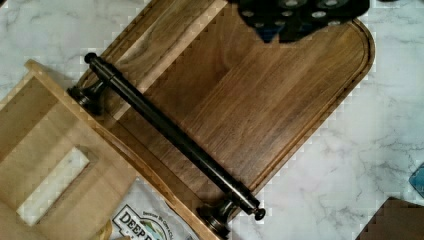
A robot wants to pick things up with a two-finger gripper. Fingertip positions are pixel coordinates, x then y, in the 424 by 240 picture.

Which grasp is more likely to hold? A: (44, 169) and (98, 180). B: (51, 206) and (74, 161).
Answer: A

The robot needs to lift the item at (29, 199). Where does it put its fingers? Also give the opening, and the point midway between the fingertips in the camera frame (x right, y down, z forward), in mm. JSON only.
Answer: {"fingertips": [[46, 169], [77, 200]], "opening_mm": 63, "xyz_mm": [-218, 96, 436]}

